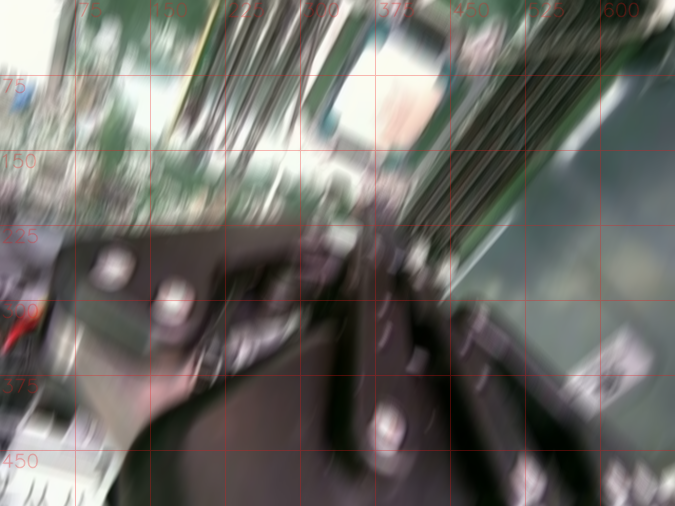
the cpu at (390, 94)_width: 48 mm
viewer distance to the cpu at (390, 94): 190 mm
